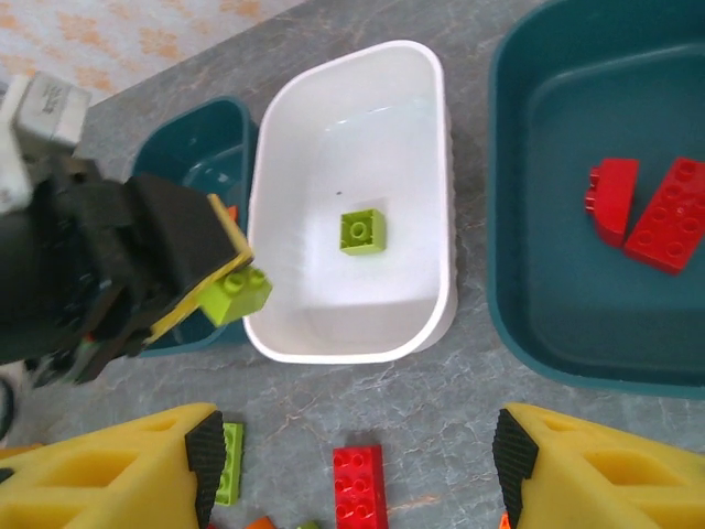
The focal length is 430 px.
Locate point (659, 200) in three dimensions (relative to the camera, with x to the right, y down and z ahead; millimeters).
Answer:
(180, -36, 254)

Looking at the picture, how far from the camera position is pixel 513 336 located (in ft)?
0.791

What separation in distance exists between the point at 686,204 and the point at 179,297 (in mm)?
279

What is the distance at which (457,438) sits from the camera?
0.295 m

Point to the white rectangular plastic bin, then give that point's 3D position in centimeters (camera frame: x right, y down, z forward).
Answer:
[444,165], at (5.7, -6.2, 28.1)

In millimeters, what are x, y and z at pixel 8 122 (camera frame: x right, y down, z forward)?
(-145, -57, 177)

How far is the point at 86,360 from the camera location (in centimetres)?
17.6

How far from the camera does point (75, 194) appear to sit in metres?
0.149

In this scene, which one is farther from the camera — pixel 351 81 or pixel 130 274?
pixel 351 81

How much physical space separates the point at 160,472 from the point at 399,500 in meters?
0.280

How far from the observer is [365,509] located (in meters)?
0.290

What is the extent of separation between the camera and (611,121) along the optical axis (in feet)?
0.982

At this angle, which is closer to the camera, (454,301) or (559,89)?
(454,301)

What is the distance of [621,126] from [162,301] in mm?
309

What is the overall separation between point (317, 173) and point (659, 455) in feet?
1.226

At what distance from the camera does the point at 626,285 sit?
269 millimetres

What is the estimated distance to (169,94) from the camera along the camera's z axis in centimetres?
58.6

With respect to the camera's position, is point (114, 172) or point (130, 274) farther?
point (114, 172)
